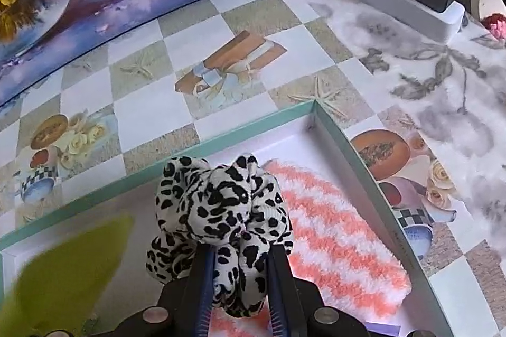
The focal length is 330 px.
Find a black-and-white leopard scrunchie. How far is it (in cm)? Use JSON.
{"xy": [220, 203], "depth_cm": 11.3}
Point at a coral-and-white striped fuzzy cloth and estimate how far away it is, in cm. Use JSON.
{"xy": [326, 234], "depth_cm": 17.5}
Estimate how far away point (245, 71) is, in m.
0.28
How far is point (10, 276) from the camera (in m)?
0.22
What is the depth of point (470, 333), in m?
0.14
